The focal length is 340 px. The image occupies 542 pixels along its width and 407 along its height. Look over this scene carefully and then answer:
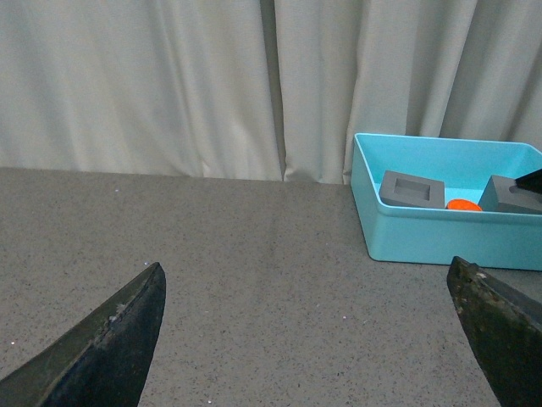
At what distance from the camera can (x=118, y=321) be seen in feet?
0.239

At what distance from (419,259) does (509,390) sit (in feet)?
1.422

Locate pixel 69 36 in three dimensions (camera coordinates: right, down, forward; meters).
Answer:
(-0.330, -0.282, 0.548)

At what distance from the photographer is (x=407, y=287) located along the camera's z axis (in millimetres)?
452

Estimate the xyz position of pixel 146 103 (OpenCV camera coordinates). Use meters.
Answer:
(-0.220, -0.186, 0.595)

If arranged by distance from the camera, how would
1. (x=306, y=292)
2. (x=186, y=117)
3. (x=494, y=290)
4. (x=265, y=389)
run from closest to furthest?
(x=494, y=290)
(x=265, y=389)
(x=306, y=292)
(x=186, y=117)

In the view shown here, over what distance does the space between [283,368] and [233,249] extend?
199mm

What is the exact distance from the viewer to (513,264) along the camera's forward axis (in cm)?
47.9

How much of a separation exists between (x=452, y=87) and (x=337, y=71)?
8.29 inches

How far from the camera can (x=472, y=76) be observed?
58.1 cm

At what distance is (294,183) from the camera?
2.209ft

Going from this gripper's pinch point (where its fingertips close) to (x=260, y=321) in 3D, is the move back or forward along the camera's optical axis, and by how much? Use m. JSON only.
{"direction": "forward", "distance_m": 0.300}

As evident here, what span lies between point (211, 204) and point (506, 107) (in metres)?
0.565

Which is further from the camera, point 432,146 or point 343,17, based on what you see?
point 432,146

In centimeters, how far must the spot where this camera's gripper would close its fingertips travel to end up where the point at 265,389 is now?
28.3

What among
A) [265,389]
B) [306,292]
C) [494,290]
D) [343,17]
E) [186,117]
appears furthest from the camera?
[186,117]

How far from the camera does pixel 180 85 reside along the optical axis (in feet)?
1.930

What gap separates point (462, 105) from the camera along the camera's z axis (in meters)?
0.611

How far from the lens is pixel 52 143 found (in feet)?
2.163

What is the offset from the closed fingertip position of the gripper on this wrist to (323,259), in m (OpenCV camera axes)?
(0.066, 0.056, 0.391)

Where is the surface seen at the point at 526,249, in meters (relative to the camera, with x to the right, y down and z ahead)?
(0.351, 0.056, 0.459)

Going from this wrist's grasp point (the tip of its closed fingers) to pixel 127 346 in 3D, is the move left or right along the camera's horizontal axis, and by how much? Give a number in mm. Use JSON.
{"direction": "left", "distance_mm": 43}

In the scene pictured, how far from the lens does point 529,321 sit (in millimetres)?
71

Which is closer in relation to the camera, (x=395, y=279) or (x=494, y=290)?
(x=494, y=290)

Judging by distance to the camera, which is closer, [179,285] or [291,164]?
[179,285]

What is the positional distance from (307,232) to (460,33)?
0.387m

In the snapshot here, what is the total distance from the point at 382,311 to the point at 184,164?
17.81 inches
